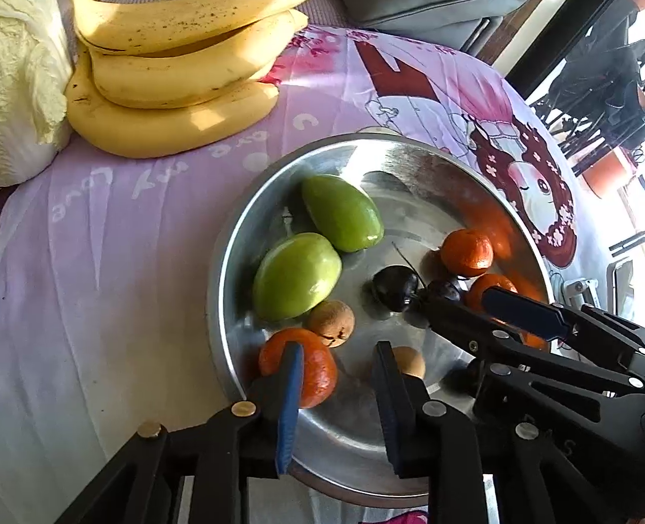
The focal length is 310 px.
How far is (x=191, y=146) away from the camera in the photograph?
7.89 inches

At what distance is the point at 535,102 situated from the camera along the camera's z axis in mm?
836

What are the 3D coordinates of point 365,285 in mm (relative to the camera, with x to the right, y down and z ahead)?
(27, 15, 195)

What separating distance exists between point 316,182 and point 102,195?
0.149 m

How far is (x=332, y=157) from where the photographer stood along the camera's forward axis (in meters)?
0.195

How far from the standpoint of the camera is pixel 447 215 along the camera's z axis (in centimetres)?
23.0

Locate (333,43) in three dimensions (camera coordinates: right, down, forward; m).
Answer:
(0.010, -0.255, 0.298)

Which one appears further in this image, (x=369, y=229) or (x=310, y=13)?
(x=310, y=13)

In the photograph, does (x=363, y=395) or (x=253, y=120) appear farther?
(x=253, y=120)

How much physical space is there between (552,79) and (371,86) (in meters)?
0.976

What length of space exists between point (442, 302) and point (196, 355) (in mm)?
133

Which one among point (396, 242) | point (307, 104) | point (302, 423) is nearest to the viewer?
point (302, 423)

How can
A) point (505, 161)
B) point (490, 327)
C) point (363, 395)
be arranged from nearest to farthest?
point (490, 327), point (363, 395), point (505, 161)

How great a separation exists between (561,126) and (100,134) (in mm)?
1290

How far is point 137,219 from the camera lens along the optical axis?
17.5 centimetres

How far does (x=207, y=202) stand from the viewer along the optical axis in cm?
19.0

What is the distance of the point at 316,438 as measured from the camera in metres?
0.147

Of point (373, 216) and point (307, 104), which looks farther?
point (307, 104)

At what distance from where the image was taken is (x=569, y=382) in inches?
3.04

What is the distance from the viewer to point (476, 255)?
0.186 metres

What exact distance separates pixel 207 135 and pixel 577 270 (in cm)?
37.6

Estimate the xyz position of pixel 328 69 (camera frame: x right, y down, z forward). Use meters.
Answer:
(0.004, -0.195, 0.272)

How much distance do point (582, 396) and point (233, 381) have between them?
0.450 ft
